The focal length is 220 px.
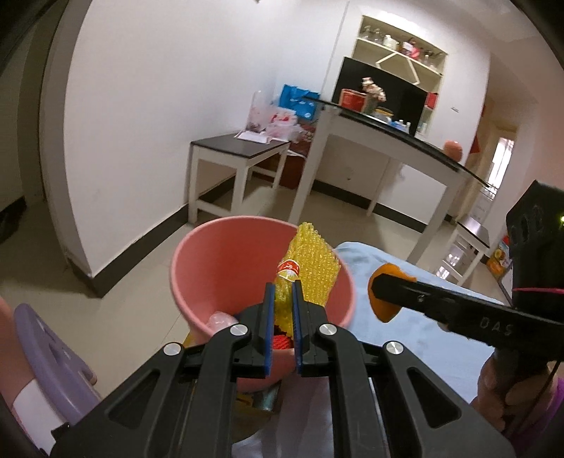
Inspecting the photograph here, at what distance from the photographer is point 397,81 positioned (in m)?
1.186

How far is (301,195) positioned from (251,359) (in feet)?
2.701

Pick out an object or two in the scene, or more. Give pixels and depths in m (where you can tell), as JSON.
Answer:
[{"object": "yellow foam fruit net", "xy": [310, 264]}, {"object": "purple stool", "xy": [53, 356]}, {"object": "tall white table", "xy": [388, 130]}, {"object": "pink bin", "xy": [219, 257], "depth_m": 0.325}, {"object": "orange peel", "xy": [382, 307], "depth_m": 0.146}, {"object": "low dark-topped bench", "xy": [240, 148], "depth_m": 0.968}]

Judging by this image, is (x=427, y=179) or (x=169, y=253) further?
(x=427, y=179)

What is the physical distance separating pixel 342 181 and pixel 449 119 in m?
1.286

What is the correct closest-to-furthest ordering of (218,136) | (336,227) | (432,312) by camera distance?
(432,312) → (218,136) → (336,227)

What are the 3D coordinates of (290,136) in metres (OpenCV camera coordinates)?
(0.058, -0.720, 1.522)

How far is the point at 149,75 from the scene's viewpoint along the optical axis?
0.461 metres

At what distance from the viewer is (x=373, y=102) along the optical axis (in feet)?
4.019

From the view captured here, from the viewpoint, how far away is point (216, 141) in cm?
100.4

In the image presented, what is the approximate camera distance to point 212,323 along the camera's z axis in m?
0.357

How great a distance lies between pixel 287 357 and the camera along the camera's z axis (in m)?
0.170

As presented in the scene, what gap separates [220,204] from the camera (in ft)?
4.553

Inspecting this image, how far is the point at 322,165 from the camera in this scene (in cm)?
189.3

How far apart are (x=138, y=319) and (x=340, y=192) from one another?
6.072 ft

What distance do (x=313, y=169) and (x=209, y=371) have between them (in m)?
0.807

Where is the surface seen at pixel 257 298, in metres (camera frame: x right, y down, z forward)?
(-0.048, 0.124, 0.393)

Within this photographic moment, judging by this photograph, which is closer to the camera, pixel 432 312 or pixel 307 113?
pixel 432 312
